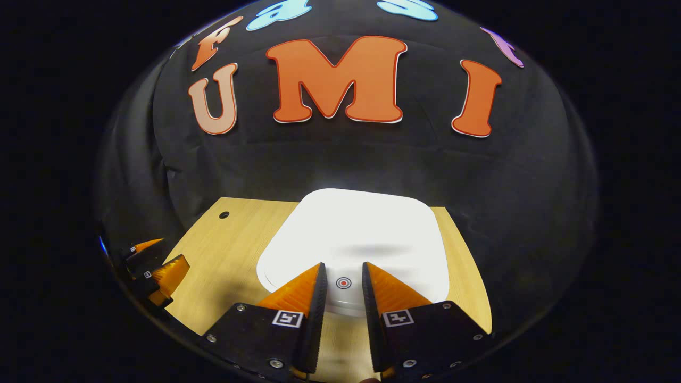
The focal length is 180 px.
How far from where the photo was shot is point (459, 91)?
0.275m

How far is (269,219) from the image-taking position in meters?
0.624

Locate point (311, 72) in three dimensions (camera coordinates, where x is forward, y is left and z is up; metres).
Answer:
(0.306, 0.075, 0.349)

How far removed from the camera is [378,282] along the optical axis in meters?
0.107

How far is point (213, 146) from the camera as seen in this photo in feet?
1.698

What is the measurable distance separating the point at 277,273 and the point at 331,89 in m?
0.438

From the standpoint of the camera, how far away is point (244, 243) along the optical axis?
0.511 metres

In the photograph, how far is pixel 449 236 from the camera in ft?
1.684

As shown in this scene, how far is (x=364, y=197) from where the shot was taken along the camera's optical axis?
261 millimetres

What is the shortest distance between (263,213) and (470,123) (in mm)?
827

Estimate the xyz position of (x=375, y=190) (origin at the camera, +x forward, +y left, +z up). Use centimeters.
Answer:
(58.1, -11.8, 2.5)

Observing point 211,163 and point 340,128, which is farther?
point 211,163

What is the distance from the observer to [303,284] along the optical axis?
0.350 feet

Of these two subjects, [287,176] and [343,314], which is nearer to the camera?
[343,314]

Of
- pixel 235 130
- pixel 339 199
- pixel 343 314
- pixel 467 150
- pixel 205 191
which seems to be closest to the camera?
pixel 343 314

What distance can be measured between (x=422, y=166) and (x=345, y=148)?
249 mm

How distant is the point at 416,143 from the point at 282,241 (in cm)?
44.0

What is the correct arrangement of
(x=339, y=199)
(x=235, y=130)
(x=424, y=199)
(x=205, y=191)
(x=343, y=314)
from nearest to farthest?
(x=343, y=314)
(x=339, y=199)
(x=235, y=130)
(x=424, y=199)
(x=205, y=191)

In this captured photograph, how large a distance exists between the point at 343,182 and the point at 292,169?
7.32 inches

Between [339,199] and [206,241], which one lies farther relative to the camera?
[206,241]

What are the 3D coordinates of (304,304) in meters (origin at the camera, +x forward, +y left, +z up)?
(0.081, 0.022, -0.072)

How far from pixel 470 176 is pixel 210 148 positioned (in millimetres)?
1016

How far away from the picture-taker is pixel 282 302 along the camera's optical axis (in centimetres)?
7.9
